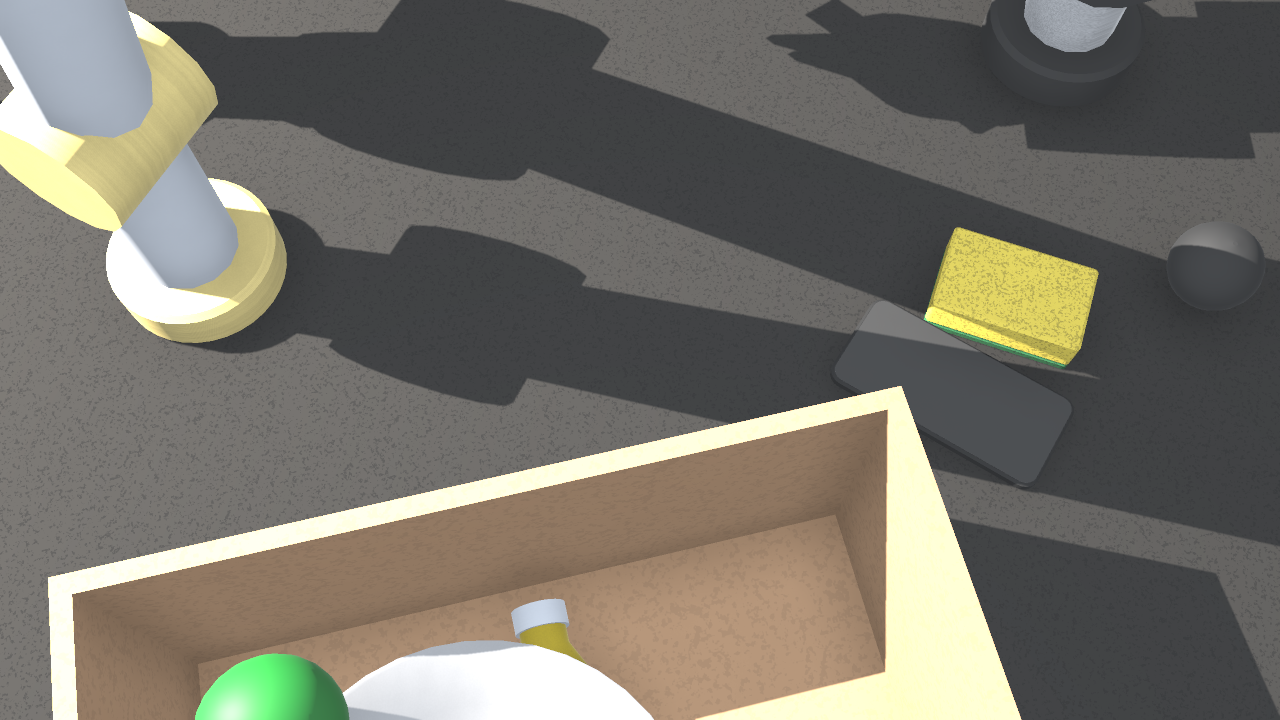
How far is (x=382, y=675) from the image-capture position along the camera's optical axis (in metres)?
0.589

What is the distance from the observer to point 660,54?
86.7 centimetres

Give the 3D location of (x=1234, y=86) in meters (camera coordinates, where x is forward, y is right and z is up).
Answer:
(0.856, 0.424, 0.195)

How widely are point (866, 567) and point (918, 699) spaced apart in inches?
3.13

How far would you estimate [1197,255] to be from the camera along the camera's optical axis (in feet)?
2.439

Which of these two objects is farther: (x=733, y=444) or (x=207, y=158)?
(x=207, y=158)

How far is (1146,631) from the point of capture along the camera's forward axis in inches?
27.35

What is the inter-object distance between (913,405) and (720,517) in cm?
15.8

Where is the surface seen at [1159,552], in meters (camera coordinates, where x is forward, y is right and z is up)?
(0.714, 0.309, -0.115)

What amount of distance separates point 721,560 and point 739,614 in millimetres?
33

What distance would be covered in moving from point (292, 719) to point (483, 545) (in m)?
0.138

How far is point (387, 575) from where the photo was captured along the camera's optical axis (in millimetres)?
618

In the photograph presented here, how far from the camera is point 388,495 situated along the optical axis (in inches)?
28.68

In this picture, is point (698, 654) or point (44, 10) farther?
point (698, 654)

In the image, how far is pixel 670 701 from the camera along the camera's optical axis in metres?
0.675

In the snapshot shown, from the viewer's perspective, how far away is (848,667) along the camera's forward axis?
0.683 metres

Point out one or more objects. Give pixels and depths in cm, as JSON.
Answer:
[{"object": "phone", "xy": [956, 393], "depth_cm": 74.8}]

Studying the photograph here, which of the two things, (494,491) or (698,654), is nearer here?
(494,491)
